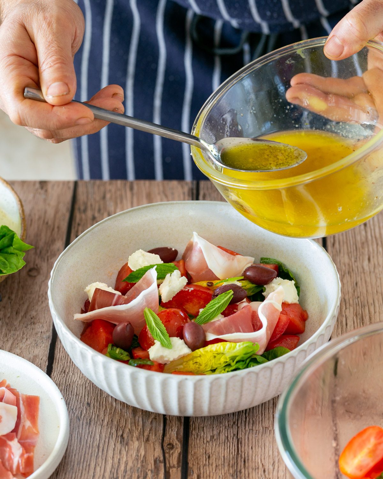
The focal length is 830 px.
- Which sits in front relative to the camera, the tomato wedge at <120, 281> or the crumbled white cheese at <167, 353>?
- Between the tomato wedge at <120, 281> and the crumbled white cheese at <167, 353>, the one that comes first in depth is the crumbled white cheese.
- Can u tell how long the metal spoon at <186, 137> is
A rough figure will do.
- The length of the metal spoon at <186, 137> is about 0.21 metres.
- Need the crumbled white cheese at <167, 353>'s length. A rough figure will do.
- Physically, the crumbled white cheese at <167, 353> is about 0.03 metres in length.
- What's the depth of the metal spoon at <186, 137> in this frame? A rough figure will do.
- From the viewpoint of this photo, the metal spoon at <186, 137> is 0.61 metres away.
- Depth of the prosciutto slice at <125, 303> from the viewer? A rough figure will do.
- The range from the camera to the prosciutto slice at <125, 303> is 0.63 metres.
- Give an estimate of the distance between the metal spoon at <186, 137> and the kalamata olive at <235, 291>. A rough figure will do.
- distance from the metal spoon at <186, 137> to the kalamata olive at <235, 291> is roughly 0.12 metres
